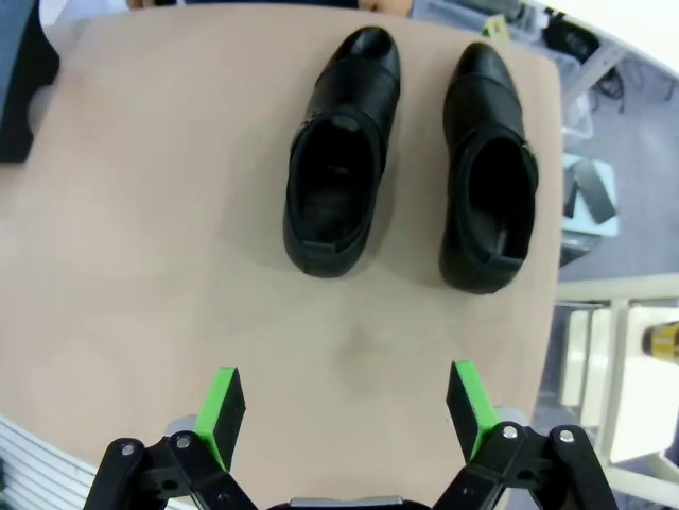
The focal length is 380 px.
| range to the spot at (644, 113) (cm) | 130 |
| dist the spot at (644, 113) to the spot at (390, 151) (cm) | 175 |
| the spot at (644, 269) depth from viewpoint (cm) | 122 |
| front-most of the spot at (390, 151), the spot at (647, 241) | spot at (390, 151) |
